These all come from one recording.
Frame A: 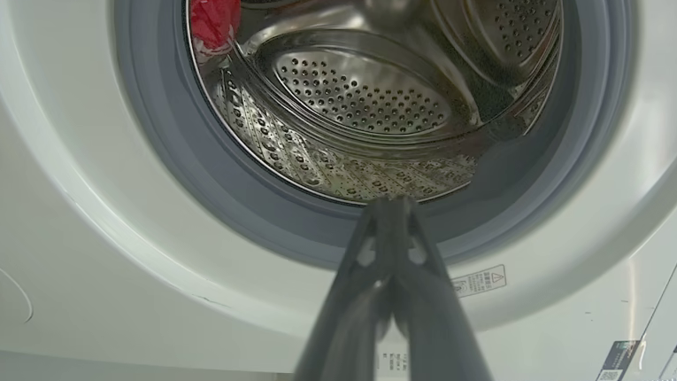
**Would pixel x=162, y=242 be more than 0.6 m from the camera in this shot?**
No

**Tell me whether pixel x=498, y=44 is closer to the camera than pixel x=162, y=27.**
No

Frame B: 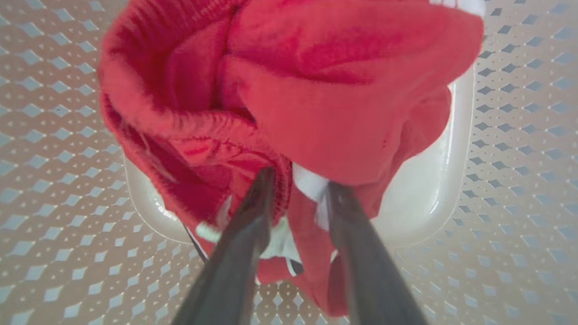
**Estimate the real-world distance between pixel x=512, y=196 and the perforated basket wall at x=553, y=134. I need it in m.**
Approximately 0.044 m

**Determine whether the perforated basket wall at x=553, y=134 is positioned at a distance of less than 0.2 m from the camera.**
Yes

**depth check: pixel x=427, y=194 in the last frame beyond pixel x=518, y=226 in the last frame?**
Yes

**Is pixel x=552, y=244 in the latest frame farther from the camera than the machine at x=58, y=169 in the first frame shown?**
No

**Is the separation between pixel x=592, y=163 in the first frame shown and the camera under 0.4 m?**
Yes

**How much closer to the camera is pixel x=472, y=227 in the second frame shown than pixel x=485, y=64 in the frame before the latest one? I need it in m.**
0.473 m

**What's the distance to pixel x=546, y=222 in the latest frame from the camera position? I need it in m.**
Approximately 0.130 m

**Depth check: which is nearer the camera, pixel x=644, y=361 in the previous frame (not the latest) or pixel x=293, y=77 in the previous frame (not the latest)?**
Pixel x=644, y=361 in the previous frame (not the latest)

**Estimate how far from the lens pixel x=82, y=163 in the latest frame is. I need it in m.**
Approximately 0.164 m

